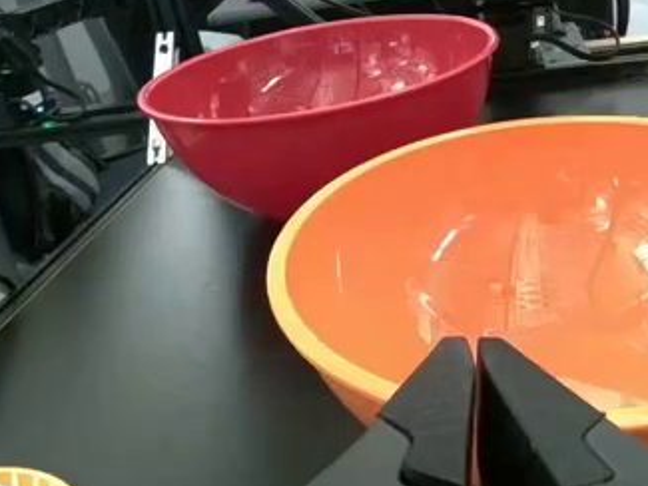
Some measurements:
At what distance from the camera does the surface at (461, 425) appear? Use inches.
=> About 2.8 in
Judging from the image, how far is the surface at (443, 381) from the surface at (431, 435)? Use inches.
=> About 0.6 in
Camera distance of the orange bowl near (597, 273)? Use inches.
=> About 11.4 in
